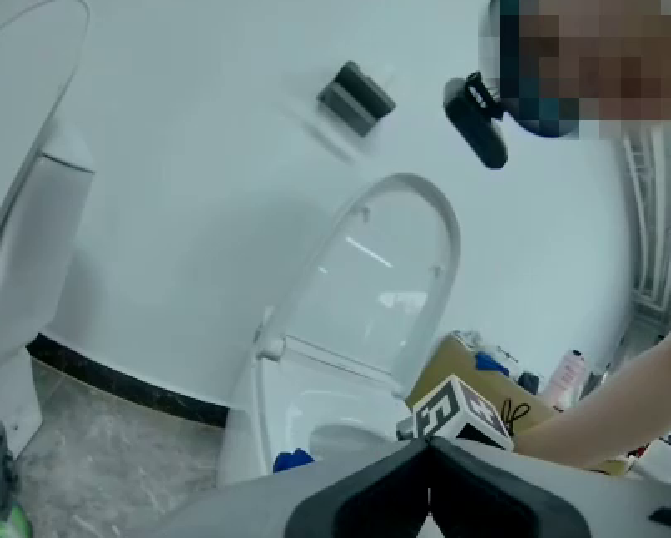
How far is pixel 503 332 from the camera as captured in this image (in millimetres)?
1068

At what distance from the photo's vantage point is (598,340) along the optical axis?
164.7cm

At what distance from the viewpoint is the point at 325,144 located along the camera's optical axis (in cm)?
68.8

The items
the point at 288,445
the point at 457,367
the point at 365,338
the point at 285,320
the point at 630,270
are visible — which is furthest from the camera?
the point at 630,270

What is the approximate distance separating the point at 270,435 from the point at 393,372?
0.413 metres

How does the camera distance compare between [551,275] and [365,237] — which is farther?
[551,275]

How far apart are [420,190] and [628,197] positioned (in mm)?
2272

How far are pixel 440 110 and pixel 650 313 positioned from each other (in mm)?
4316

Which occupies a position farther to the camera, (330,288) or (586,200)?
(586,200)

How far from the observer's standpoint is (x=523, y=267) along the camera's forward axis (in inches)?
39.41

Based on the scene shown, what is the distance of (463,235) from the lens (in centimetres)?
86.7

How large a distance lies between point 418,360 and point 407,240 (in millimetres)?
317

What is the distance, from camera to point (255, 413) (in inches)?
14.24

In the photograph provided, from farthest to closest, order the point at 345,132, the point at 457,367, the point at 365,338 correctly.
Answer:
1. the point at 457,367
2. the point at 345,132
3. the point at 365,338

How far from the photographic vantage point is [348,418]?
0.435 m

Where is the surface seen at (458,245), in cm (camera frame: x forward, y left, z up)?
(63.8, -33.0, 7.4)

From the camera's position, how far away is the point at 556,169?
925 mm

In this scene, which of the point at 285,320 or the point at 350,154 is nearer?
the point at 285,320

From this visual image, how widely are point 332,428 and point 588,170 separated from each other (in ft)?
5.996

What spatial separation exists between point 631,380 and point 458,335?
0.877 metres

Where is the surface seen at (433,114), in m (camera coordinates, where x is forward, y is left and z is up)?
(0.737, -0.282, 0.517)

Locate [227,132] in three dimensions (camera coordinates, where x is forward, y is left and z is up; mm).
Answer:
(624, 279, 338)

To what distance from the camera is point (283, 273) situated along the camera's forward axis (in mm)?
734
